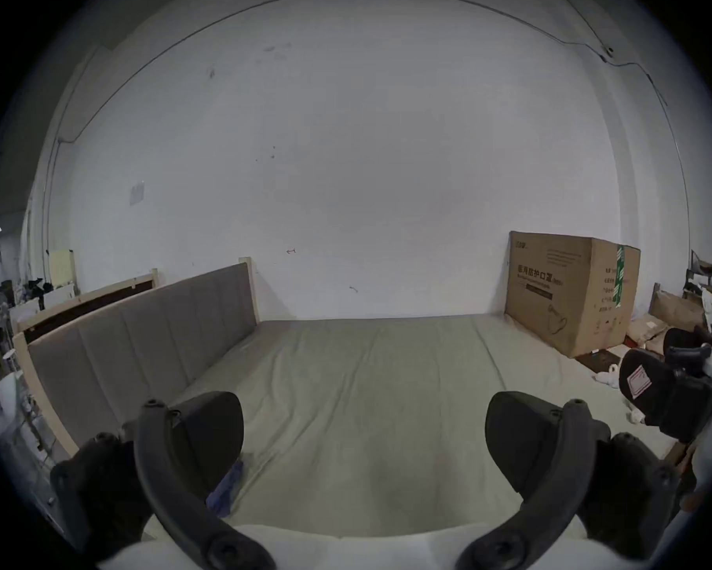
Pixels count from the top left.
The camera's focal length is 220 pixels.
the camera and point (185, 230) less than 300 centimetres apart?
Yes
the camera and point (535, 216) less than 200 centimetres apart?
Yes
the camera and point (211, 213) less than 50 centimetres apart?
No
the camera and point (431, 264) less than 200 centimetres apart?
Yes
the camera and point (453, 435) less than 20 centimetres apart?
No
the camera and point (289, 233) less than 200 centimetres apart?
Yes
